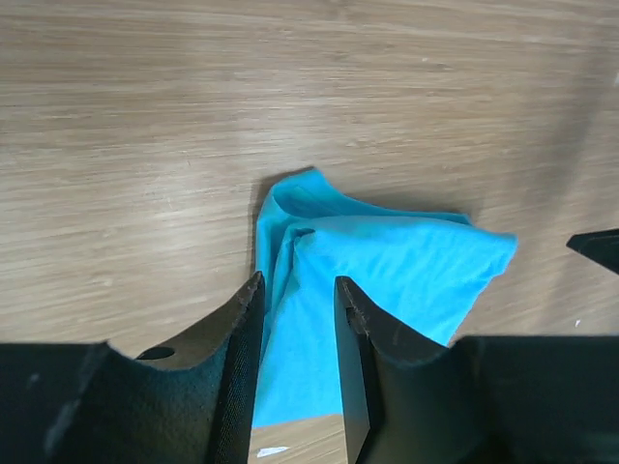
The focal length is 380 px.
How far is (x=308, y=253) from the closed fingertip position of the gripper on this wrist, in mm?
93

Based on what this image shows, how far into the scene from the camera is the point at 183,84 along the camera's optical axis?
0.204 m

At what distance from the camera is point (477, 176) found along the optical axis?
1.099 ft

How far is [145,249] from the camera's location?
236 millimetres

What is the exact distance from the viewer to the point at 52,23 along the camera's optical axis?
17.1cm

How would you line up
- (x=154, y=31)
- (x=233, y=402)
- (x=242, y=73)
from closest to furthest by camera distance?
1. (x=233, y=402)
2. (x=154, y=31)
3. (x=242, y=73)

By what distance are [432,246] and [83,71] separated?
25.2 cm

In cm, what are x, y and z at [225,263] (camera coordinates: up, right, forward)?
(-2.0, -5.9, 26.5)

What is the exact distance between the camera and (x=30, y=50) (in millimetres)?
172

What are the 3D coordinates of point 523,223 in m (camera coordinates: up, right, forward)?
(0.011, 0.225, 0.397)

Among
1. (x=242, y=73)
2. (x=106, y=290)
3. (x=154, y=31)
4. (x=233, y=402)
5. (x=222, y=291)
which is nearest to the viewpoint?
(x=233, y=402)

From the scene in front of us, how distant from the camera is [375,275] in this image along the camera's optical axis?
28.6cm

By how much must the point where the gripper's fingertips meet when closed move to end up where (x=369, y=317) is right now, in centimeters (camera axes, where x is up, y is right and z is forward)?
(-0.3, 1.9, -5.1)

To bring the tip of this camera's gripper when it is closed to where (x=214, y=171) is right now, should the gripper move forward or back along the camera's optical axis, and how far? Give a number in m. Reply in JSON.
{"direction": "forward", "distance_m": 0.084}

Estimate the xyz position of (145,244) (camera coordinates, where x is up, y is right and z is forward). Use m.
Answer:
(-0.006, -0.102, 0.234)

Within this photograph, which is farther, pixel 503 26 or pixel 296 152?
pixel 503 26

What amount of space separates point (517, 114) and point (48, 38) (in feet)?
1.096

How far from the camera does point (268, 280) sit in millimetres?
266

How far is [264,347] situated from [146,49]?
20.2cm

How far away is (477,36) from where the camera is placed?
27.1 centimetres

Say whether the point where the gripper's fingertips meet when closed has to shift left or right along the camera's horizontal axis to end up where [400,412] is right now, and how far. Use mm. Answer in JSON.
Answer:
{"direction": "right", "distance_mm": 17}

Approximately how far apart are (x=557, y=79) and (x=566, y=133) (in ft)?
0.202

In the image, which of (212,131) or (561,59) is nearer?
(212,131)

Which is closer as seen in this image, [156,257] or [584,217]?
[156,257]

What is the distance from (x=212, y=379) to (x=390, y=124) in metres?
0.245

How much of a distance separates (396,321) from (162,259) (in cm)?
18.8

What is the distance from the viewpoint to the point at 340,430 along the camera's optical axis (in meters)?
0.423
